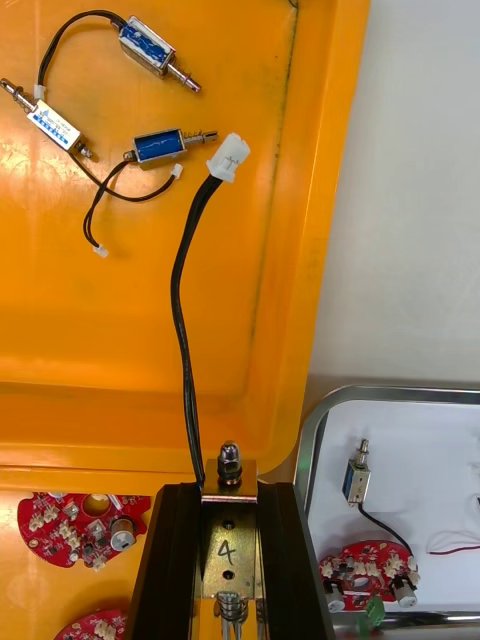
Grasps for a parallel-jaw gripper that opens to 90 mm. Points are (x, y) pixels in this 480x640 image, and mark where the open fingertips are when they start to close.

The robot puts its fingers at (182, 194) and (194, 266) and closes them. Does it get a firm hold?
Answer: No

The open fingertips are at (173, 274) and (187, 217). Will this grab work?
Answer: No

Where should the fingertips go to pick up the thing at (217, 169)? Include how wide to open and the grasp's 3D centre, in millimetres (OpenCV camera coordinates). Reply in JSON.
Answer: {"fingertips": [[154, 218], [222, 244]], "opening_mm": 27, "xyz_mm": [-16, -30, 149]}

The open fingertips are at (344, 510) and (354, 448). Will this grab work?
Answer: No

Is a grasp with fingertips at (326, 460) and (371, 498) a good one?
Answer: Yes

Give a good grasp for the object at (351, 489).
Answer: [[333, 470], [374, 473]]

